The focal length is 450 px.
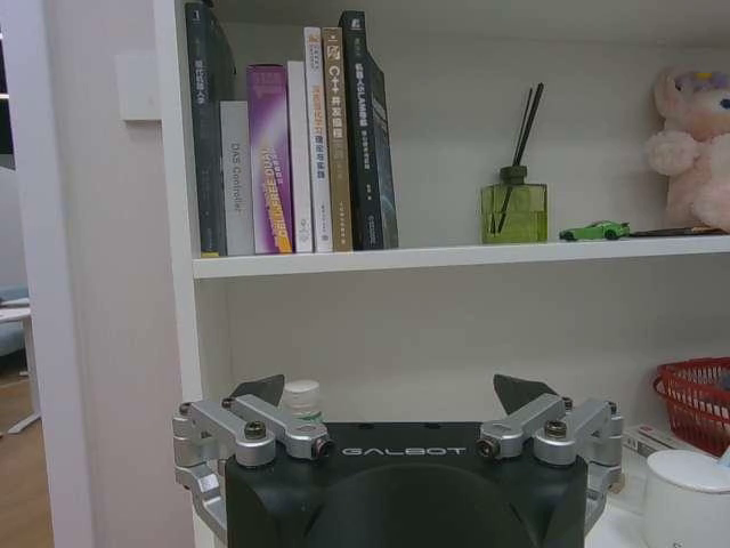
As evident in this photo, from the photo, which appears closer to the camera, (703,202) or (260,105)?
(260,105)

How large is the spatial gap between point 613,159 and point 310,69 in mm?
554

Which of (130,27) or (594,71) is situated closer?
(130,27)

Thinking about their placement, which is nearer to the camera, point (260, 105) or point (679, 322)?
point (260, 105)

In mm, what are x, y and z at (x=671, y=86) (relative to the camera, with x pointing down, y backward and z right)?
(-318, -730, 499)

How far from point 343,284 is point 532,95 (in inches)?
16.78

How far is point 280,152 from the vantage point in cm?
48.5

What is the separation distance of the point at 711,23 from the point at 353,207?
65.3 cm

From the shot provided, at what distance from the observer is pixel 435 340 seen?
72.1cm

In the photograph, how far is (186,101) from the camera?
0.432 metres

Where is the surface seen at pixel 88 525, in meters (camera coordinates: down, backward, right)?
(0.357, -0.645, -0.405)

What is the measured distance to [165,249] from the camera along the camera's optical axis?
1.773 feet

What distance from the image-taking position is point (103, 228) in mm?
626

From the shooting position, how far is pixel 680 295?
31.56 inches

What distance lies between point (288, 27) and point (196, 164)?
0.302m

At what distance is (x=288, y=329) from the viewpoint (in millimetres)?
677

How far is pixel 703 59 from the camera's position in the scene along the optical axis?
0.771 metres

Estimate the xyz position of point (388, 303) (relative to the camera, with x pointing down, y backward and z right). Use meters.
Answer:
(0.036, -0.702, 0.033)

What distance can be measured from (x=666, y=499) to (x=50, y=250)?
810 mm

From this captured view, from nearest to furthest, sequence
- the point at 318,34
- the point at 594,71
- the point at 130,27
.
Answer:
1. the point at 318,34
2. the point at 130,27
3. the point at 594,71

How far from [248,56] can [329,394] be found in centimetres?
48.8

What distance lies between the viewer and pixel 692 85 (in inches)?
28.05

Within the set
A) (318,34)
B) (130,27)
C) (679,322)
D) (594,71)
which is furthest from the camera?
(679,322)
